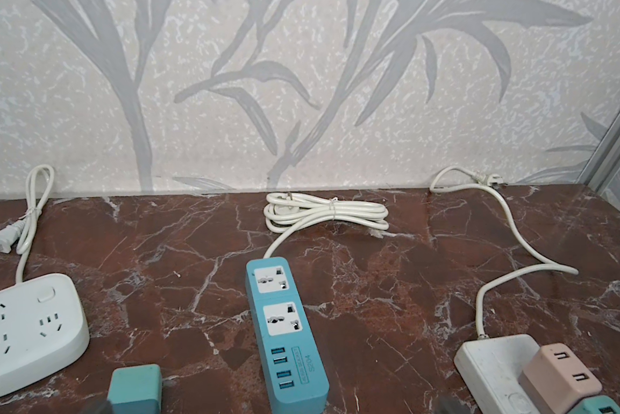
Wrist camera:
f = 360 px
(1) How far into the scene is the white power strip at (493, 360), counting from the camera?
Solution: Approximately 34.2 centimeters
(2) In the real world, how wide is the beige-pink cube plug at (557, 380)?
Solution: Approximately 4.9 centimeters
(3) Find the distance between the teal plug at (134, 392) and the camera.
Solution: Approximately 30.3 centimeters
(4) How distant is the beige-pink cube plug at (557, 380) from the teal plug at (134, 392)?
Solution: Approximately 34.4 centimeters
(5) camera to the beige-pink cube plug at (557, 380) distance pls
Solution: Approximately 28.8 centimeters
